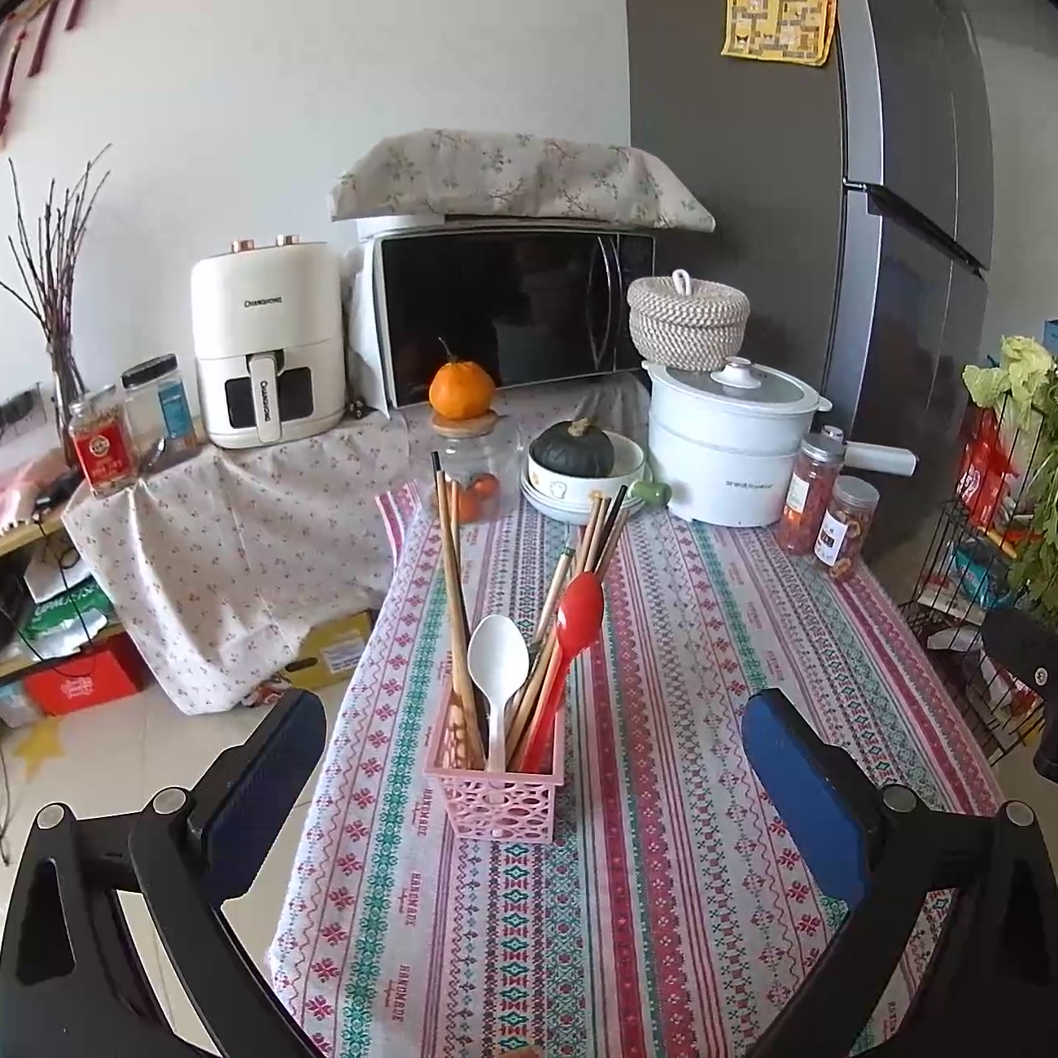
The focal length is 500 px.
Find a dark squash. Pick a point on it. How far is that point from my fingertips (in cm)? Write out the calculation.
Where the fingertips would meet: at (536, 679), depth ≈ 13.1 cm
Dark squash: at (576, 449), depth ≈ 60.5 cm
Ahead = object depth - fingertip depth = 60.5 - 13.1 = 47.4 cm
Right of the fingertips ≈ 4.9 cm
Down from the fingertips ≈ -15.7 cm
Total distance = sqrt(ahead^2 + right^2 + down^2) = sqrt(47.4^2 + 4.9^2 + (-15.7)^2) = 50.2 cm
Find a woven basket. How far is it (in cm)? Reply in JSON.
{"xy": [684, 321], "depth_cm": 55.9}
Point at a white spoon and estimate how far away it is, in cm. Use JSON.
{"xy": [500, 655], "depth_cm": 28.8}
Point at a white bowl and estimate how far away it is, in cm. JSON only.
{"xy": [631, 461], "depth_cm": 64.5}
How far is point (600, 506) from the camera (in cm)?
28.3
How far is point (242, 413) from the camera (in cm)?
60.5
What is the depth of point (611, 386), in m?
0.871
